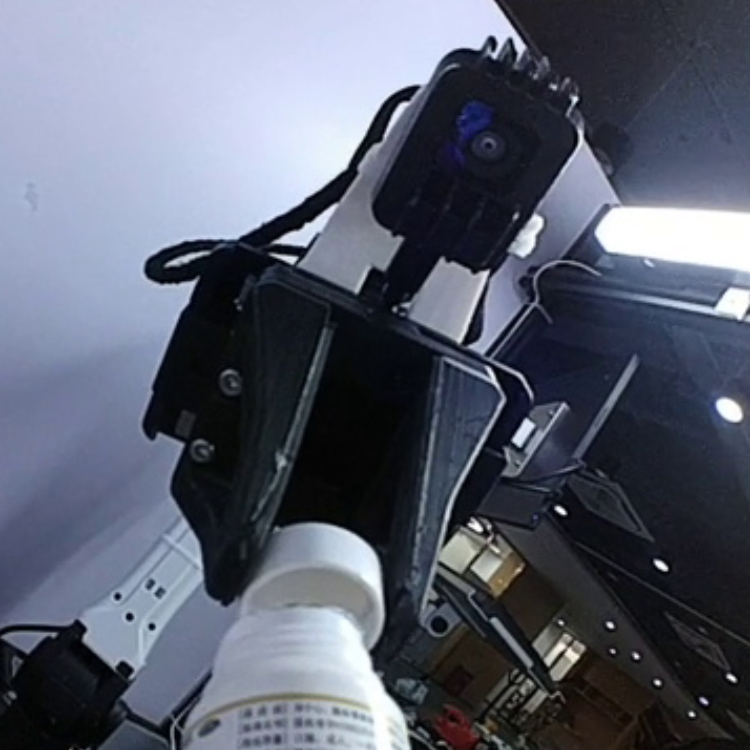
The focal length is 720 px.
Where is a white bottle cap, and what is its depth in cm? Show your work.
Location: (314, 566)
Opposite edges: (264, 555), (382, 598)
Size in pixels = sqrt((382 - 264)**2 + (598 - 555)**2) = 126 px
Actual size ~ 2.3 cm
Distance from the camera = focal length * actual size / size in pixels = 720 * 2.3 / 126 = 13.1 cm
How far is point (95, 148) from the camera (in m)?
0.639
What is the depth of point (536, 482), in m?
0.741
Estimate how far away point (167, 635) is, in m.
0.809
